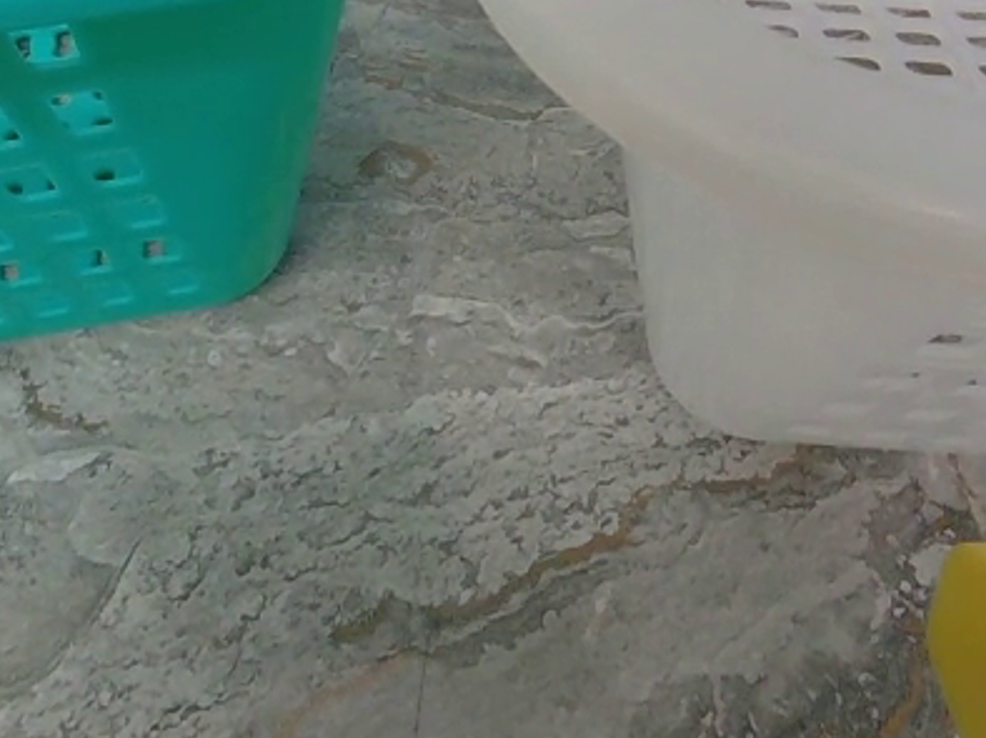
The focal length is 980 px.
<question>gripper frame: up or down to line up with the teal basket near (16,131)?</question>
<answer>In the gripper's own frame, the vertical direction toward the teal basket near (16,131) is up.</answer>
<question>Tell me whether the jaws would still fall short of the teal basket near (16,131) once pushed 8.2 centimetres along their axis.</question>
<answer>No</answer>
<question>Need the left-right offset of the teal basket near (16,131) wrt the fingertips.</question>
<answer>For the teal basket near (16,131): 1.9 inches to the left.</answer>
